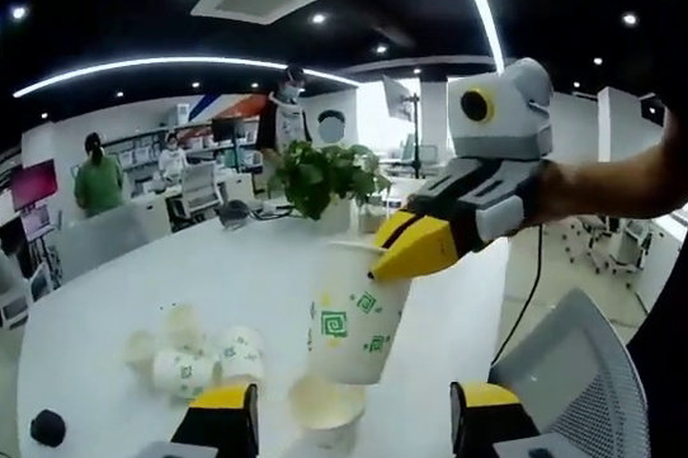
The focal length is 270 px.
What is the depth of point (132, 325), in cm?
41.8
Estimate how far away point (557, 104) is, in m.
3.487
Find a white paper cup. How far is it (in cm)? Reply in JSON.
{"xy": [182, 373], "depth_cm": 26.4}
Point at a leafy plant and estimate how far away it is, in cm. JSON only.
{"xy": [314, 176], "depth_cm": 74.6}
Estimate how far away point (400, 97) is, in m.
1.976
